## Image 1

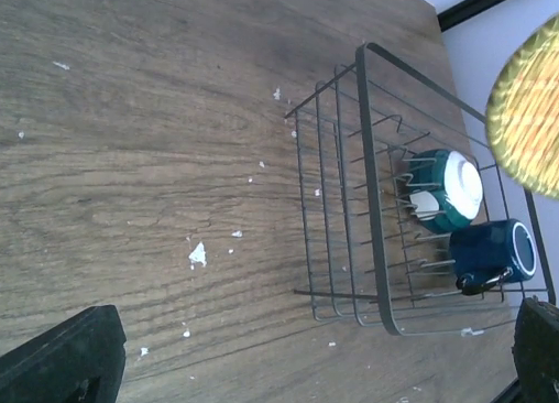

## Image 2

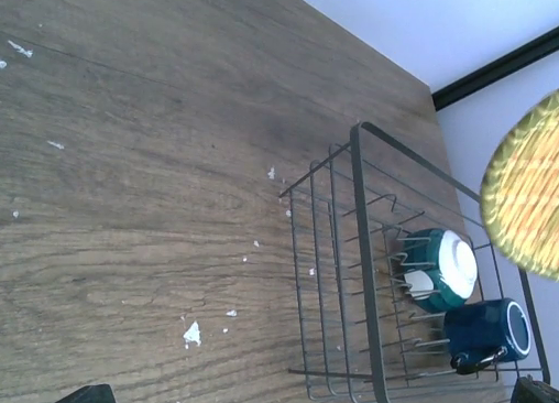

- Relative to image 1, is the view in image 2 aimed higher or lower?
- higher
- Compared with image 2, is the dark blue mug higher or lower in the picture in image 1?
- higher
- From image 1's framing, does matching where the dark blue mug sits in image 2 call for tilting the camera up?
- yes
